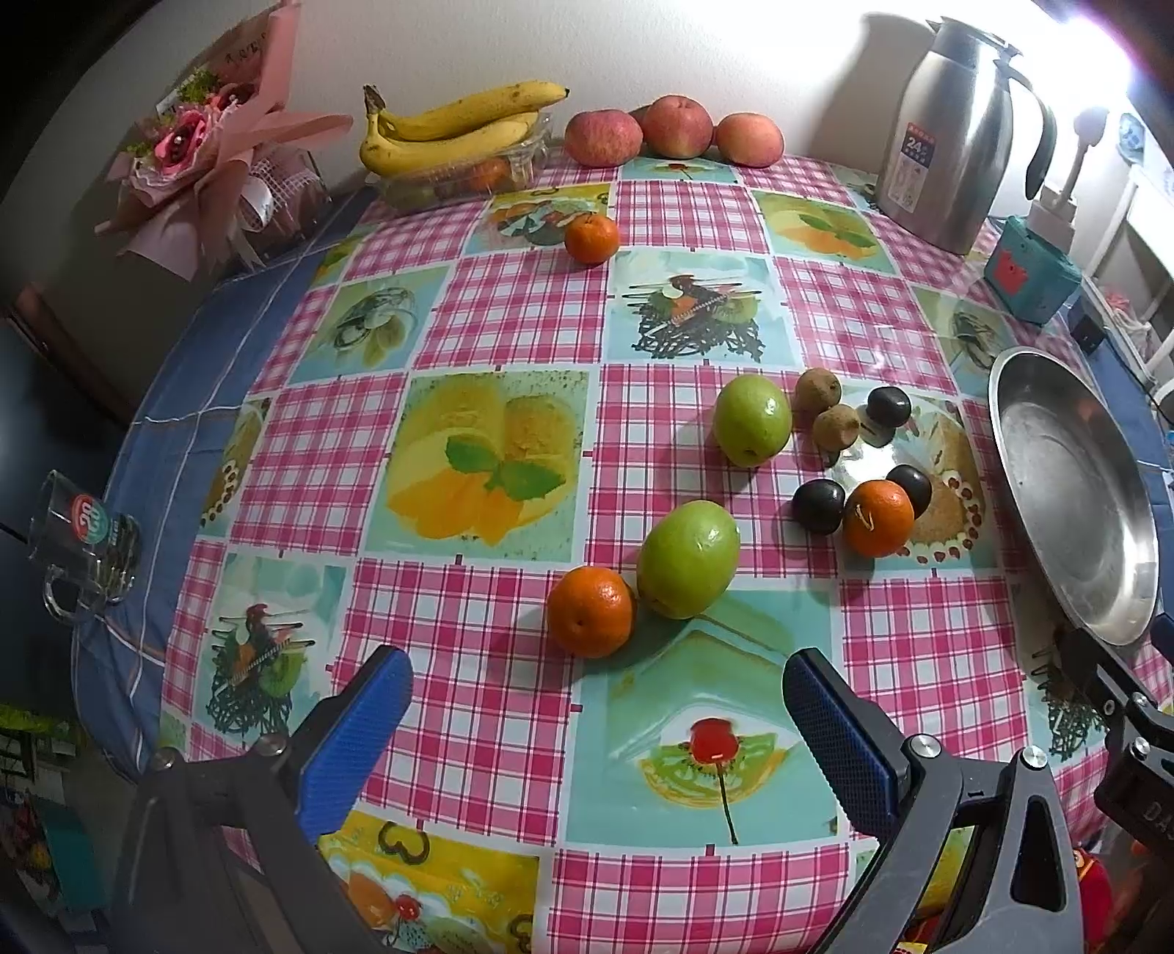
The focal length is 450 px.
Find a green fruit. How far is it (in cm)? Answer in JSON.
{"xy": [687, 564], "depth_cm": 16.7}
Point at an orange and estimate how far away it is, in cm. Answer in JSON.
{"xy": [588, 604], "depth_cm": 16.8}
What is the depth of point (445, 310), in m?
0.288
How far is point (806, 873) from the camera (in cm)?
13.0
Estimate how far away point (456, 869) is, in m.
0.143
